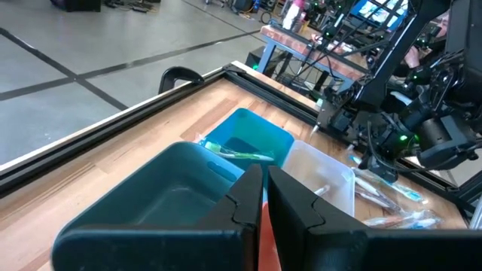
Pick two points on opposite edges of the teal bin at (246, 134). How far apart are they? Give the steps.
Real size ≈ 14.3 cm
Opposite edges: (220, 125), (283, 161)
Apparent size = √((283 - 220)² + (161 - 125)²) = 73 px
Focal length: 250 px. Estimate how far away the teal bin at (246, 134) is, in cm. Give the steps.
Distance = focal length × real size / apparent size = 250 × 14.3 / 73 = 49.0 cm
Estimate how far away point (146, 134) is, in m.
0.438
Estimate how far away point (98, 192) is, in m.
0.322
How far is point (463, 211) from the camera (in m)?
0.633
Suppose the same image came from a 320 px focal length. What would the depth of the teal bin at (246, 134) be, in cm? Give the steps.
Distance = focal length × real size / apparent size = 320 × 14.3 / 73 = 62.7 cm
